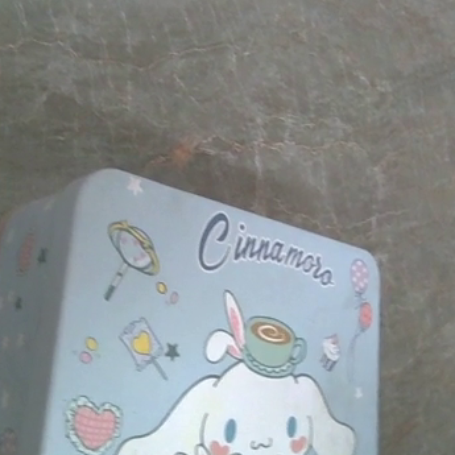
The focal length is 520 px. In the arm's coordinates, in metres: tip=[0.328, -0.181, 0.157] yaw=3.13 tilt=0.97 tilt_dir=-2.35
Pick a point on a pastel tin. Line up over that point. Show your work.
Pastel tin: at (174, 385)
Going straight down, the gripper lands at: (36, 381)
Offset right in the picture: about 0.045 m
Offset up in the picture: about -0.004 m
Picture right, in the arm's axes = (cos(yaw), sin(yaw)) = (cos(3.13), sin(3.13)) = (-1.000, 0.012)
Picture up, in the arm's axes = (-sin(yaw), cos(yaw)) = (-0.012, -1.000)
Move = offset right * picture right + offset up * picture up = 0.045 * (-1.000, 0.012) + (-0.004) * (-0.012, -1.000) = (-0.045, 0.005) m
New position = tip + move = (0.328, -0.181) + (-0.045, 0.005) = (0.283, -0.176) m
Distance to move = sqrt((-0.045)^2 + 0.005^2) = 0.045 m
Lined up already (within 0.02 m)? 0.045 >= 0.02, so no
